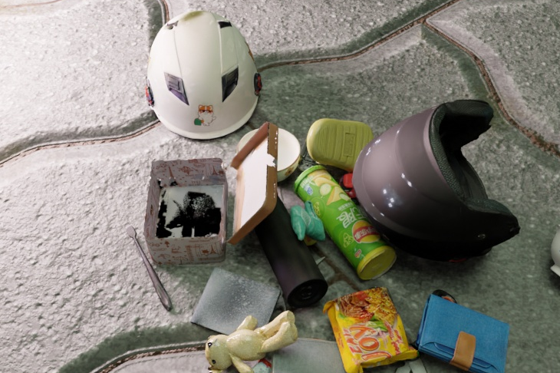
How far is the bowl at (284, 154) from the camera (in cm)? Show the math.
Edges: (246, 133), (296, 169)
Physical span parallel to the image plane ≈ 11.0 cm
Span in pixels = √((296 − 246)² + (169 − 133)²) = 62 px
Focal length ≈ 700 px
Distance from the camera = focal length × physical span / span in pixels = 700 × 11.0 / 62 = 124.2 cm
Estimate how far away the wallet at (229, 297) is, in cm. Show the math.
Edges: (202, 292), (271, 318)
Physical span parallel to the image plane ≈ 11.5 cm
Span in pixels = √((271 − 202)² + (318 − 292)²) = 74 px
Distance from the camera = focal length × physical span / span in pixels = 700 × 11.5 / 74 = 108.8 cm
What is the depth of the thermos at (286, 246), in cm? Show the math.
Edges: (268, 215), (313, 305)
Physical span parallel to the image plane ≈ 16.4 cm
Span in pixels = √((313 − 268)² + (305 − 215)²) = 101 px
Distance from the camera = focal length × physical span / span in pixels = 700 × 16.4 / 101 = 113.7 cm
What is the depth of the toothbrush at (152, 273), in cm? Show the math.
Edges: (128, 225), (170, 310)
Physical span parallel to the image plane ≈ 15.7 cm
Span in pixels = √((170 − 128)² + (310 − 225)²) = 95 px
Distance from the camera = focal length × physical span / span in pixels = 700 × 15.7 / 95 = 115.7 cm
